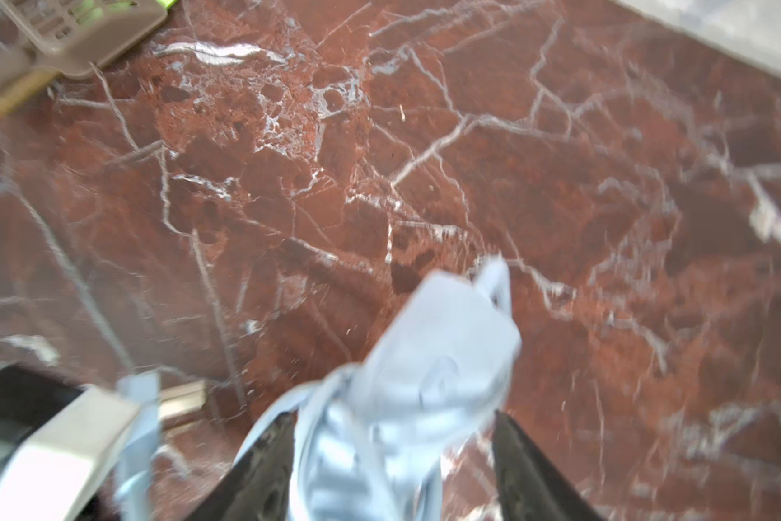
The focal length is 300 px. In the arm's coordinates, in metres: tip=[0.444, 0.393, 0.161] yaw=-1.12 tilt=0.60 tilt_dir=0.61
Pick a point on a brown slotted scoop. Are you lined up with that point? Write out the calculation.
Brown slotted scoop: at (80, 19)
Where the gripper would land if lowered vertically: (399, 396)
Offset right in the image: about -0.262 m
Offset up in the image: about 0.238 m
Image right, in the arm's axes = (cos(yaw), sin(yaw)) = (cos(-1.12), sin(-1.12)) = (0.436, -0.900)
Image up, in the arm's axes = (-sin(yaw), cos(yaw)) = (0.900, 0.436)
Move = offset right * image right + offset up * image up = -0.262 * (0.436, -0.900) + 0.238 * (0.900, 0.436) = (0.100, 0.340) m
Target = tip + move = (0.444, 0.393) + (0.100, 0.340) = (0.544, 0.733) m
Distance to move = sqrt(0.100^2 + 0.340^2) = 0.354 m
Lined up (within 0.02 m)? 0.354 >= 0.02, so no
